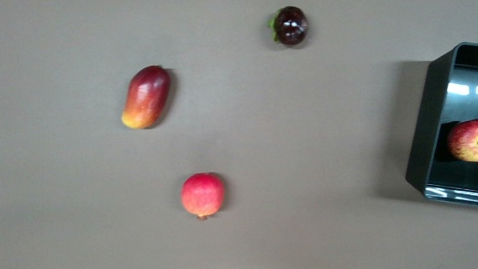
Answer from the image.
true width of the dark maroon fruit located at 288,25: 5.7 centimetres
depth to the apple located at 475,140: 53.1 centimetres
